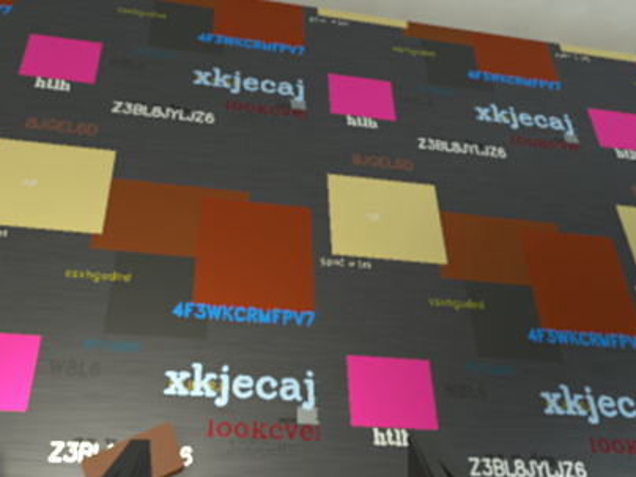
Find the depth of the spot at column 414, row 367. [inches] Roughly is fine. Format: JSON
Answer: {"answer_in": 16}
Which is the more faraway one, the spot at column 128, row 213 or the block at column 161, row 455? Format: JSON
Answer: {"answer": "spot at column 128, row 213"}
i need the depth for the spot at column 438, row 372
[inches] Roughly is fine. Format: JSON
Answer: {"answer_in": 17}
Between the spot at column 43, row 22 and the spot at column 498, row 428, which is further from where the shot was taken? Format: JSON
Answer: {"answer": "spot at column 43, row 22"}
